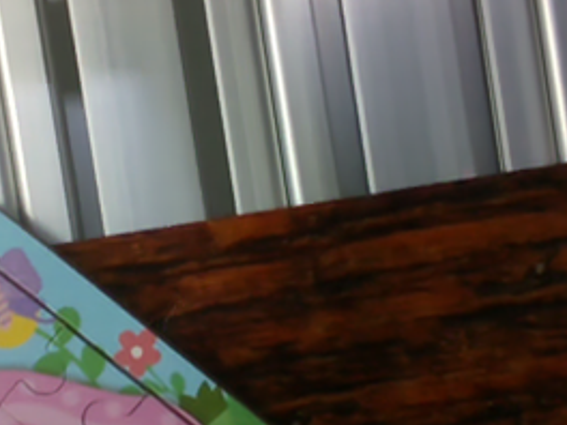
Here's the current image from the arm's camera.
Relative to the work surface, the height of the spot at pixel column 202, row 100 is 0.0 in.
